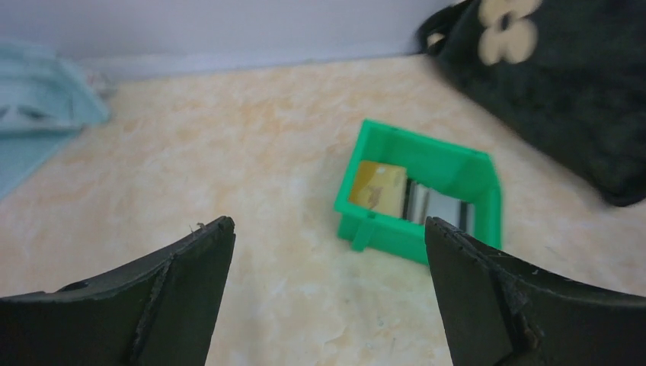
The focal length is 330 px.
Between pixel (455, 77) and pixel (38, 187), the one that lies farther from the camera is pixel (455, 77).
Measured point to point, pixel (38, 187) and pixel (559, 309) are 18.8in apart.
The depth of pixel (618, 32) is 13.5in.
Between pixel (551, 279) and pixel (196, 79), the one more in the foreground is pixel (551, 279).
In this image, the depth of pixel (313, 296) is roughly 12.9in.
